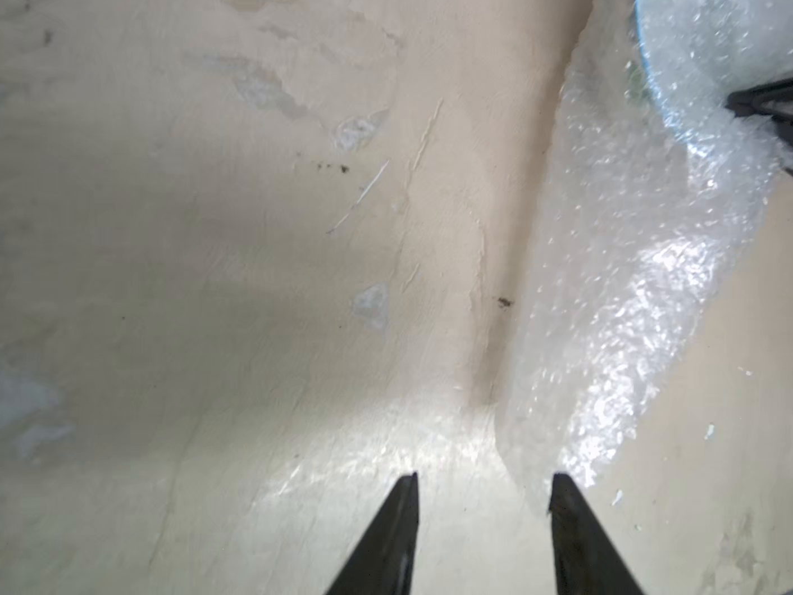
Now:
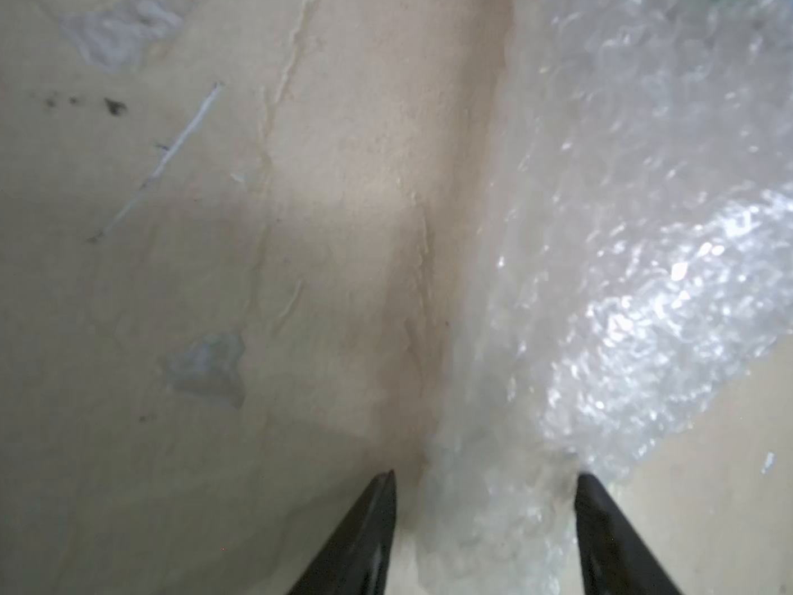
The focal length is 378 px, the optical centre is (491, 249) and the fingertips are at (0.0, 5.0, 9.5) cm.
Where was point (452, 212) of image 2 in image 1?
[499, 233]
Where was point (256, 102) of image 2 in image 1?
[404, 168]
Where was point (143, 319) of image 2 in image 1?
[345, 275]
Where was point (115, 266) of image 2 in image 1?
[336, 246]
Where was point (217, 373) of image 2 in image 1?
[375, 308]
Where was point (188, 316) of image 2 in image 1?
[365, 275]
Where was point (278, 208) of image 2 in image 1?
[410, 223]
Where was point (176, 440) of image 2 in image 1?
[354, 341]
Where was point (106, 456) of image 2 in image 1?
[323, 343]
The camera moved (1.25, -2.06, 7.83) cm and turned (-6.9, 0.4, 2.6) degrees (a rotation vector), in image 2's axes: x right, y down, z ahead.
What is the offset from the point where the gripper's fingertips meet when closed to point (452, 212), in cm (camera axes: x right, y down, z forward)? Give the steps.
In image 1: (499, 233)
Lens distortion: small
With the camera's turn undone = (499, 233) rotated by (6.9, -0.4, -2.6) degrees = (495, 187)
Shift in x = 495 - 452 = 43 px
Pixels from centre = 495 - 491 = 4 px
Depth = (focal length * move right - pixels from centre * move ahead) / shift = (378 * 1.25 - 4 * 7.83) / 43 = (472.5 - 31.32) / 43 = 441.18 / 43 = 10.3 cm
Right of the camera = (x - centre x) * depth / focal length = (452 - 491) * 10.3 / 378 = -1.1 cm
Down from the camera = (y - centre y) * depth / focal length = (212 - 249) * 10.3 / 378 = -1.0 cm
Offset = (right, down, depth) - fingertips = (-1.1, -1.0, 10.3) - (0.0, 5.0, 9.5) = (-1.1, -6.0, 0.8) cm
Between the fingers? no
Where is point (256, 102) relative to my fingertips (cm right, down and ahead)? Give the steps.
In image 1: (404, 168)
Lens distortion: small
With the camera's turn undone = (404, 168) rotated by (6.9, -0.4, -2.6) degrees = (393, 123)
Shift in x = 393 - 256 = 137 px
Pixels from centre = 393 - 491 = -98 px
Depth = (focal length * move right - pixels from centre * move ahead) / shift = (378 * 1.25 - (-98) * 7.83) / 137 = (472.5 - (-767.34)) / 137 = 1239.84 / 137 = 9.0 cm
Right of the camera: about -5.6 cm
Down from the camera: about -3.3 cm
Offset = (right, down, depth) - fingertips = (-5.6, -3.3, 9.0) - (0.0, 5.0, 9.5) = (-5.6, -8.3, -0.5) cm
Between the fingers? no
